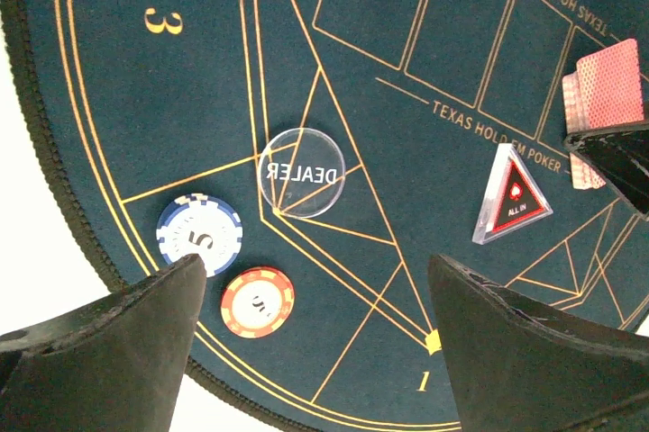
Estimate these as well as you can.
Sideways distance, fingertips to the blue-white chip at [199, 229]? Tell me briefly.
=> 6 cm left, approximately.
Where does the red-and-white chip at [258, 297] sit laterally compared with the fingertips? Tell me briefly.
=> It's 3 cm left.
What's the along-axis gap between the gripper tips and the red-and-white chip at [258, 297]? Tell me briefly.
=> The red-and-white chip at [258, 297]: 2 cm.
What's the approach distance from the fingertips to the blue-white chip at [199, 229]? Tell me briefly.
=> That'd be 4 cm.
